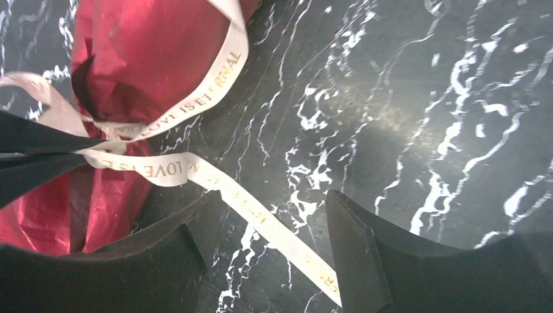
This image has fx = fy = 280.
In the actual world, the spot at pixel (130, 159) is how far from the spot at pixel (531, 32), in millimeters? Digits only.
313
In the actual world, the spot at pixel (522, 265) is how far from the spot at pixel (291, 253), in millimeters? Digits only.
266
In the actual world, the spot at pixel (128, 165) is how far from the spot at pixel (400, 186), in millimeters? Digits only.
222
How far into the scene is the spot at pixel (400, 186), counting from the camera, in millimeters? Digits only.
253
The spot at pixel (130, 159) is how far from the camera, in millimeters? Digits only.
195
